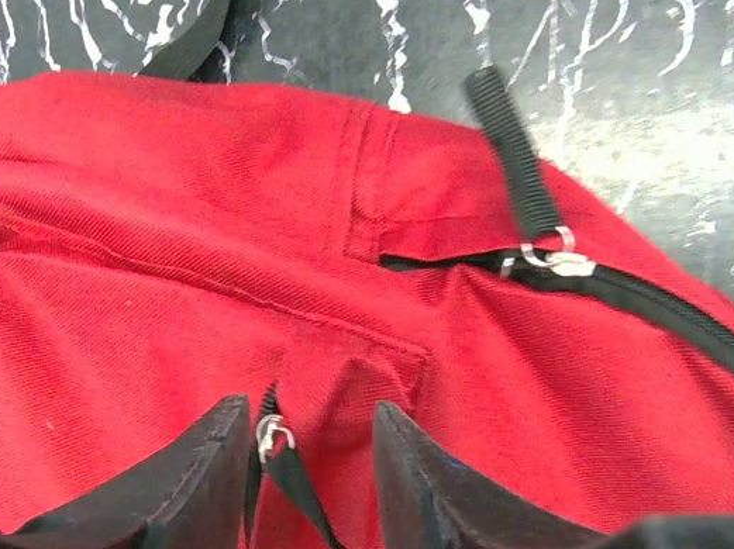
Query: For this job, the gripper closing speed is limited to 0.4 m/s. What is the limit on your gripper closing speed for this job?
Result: My gripper closing speed is limited to 0.4 m/s.
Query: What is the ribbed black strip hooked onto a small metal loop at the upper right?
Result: A zipper pull
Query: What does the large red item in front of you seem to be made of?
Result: It seems to be made of woven fabric.
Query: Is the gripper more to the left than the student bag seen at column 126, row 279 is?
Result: no
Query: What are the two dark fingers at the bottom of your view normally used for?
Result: Gripping objects
